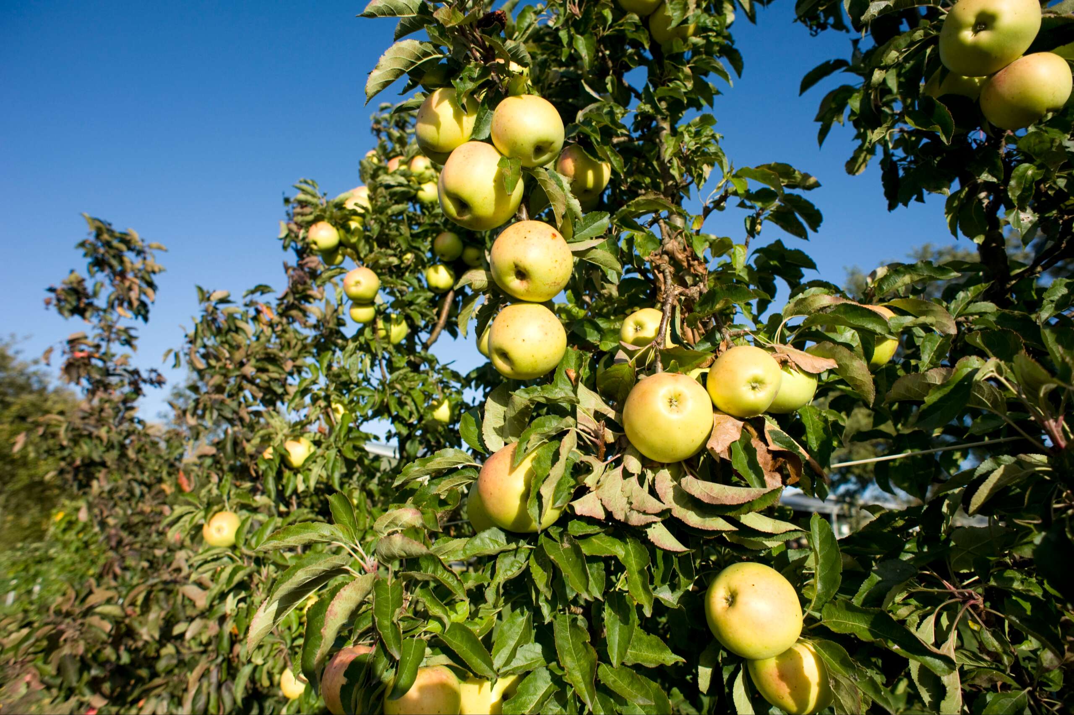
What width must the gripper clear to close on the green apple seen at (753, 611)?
Roughly 7.6 centimeters.
